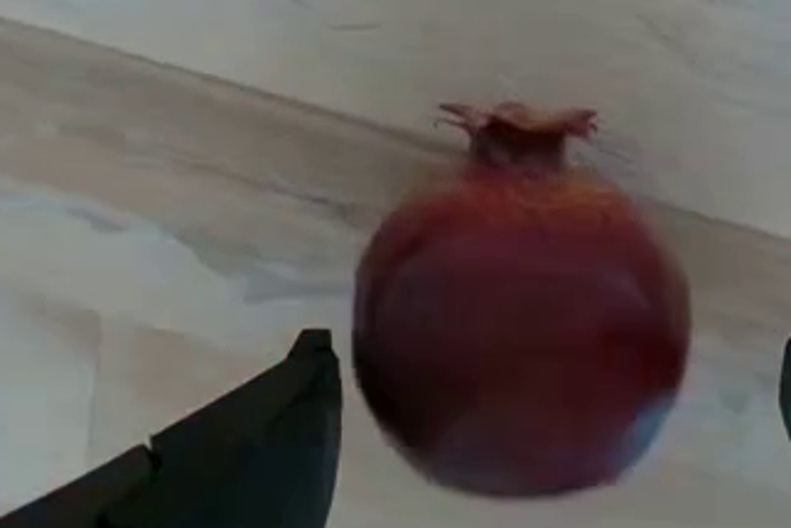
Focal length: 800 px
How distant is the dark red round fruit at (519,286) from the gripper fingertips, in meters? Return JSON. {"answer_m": 0.021}
